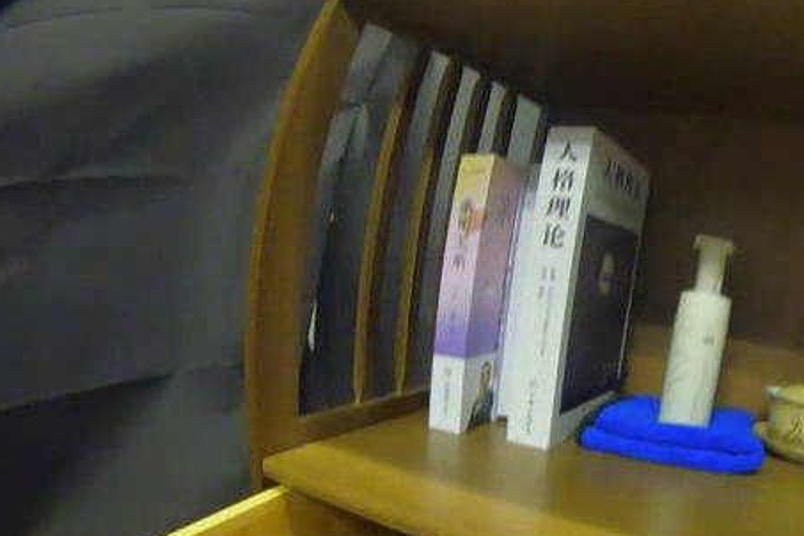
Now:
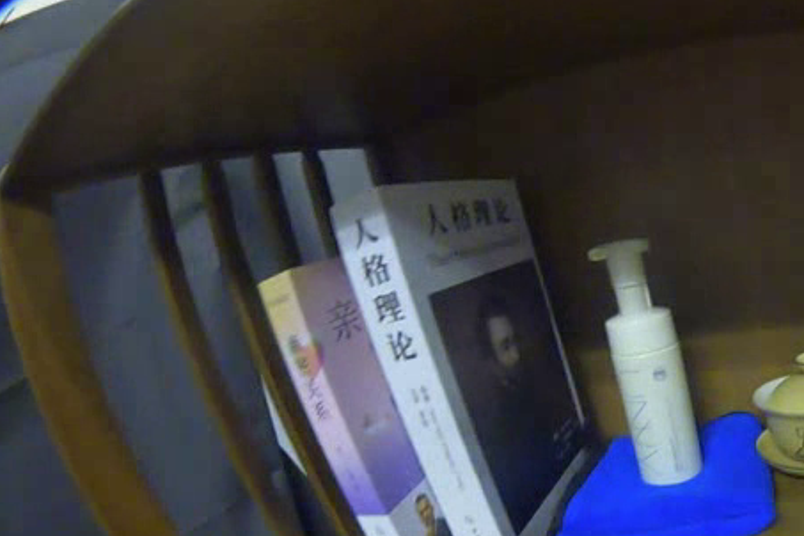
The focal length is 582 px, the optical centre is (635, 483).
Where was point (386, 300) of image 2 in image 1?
[559, 201]
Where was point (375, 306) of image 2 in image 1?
[548, 202]
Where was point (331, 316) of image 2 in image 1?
[498, 202]
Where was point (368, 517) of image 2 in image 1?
[444, 358]
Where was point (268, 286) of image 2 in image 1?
[472, 159]
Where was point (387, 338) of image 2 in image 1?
[545, 227]
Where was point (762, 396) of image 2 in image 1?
[771, 390]
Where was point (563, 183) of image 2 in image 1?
[685, 194]
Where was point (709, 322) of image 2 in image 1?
[742, 330]
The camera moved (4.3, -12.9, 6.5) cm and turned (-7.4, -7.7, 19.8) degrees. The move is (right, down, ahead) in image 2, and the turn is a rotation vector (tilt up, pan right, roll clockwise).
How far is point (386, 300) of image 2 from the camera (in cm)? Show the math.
In image 1: (559, 201)
Lens distortion: too large to triangulate
Depth by eye ≈ 26.2 cm
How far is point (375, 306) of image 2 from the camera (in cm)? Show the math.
In image 1: (548, 202)
Lens distortion: too large to triangulate
Depth by eye ≈ 26.5 cm
